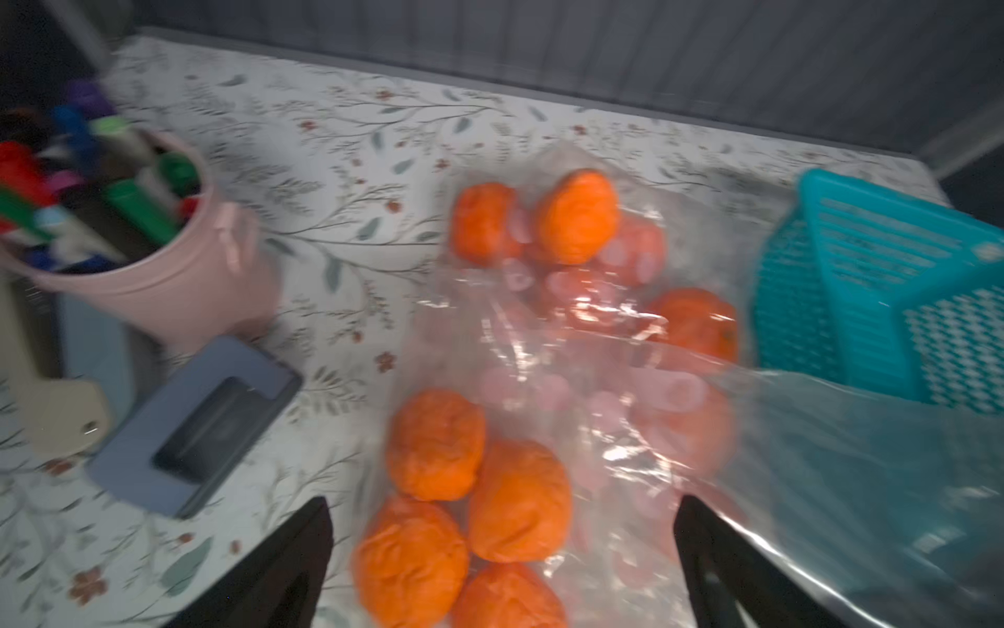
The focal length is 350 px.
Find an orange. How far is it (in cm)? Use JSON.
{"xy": [434, 452], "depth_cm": 21.2}
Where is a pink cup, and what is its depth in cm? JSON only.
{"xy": [200, 291], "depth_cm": 21.3}
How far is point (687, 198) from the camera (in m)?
0.433
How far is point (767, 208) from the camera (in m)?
0.459
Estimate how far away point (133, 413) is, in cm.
21.9
